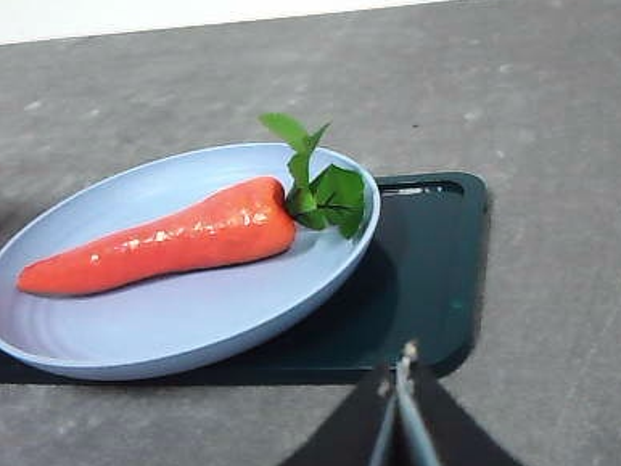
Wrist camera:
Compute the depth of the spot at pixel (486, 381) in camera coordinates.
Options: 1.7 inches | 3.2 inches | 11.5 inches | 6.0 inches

11.5 inches

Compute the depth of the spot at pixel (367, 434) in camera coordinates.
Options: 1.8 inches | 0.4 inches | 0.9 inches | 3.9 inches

3.9 inches

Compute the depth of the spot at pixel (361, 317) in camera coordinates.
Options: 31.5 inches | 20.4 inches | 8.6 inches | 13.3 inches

13.3 inches

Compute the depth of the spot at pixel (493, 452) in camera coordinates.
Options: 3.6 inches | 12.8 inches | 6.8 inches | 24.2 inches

3.6 inches

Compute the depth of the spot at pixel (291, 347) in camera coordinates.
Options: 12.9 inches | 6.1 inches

12.9 inches

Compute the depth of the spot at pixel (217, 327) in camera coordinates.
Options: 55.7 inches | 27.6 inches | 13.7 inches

13.7 inches

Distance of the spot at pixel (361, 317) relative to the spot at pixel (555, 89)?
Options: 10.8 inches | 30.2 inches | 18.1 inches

10.8 inches

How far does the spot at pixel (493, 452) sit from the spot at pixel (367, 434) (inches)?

0.7 inches

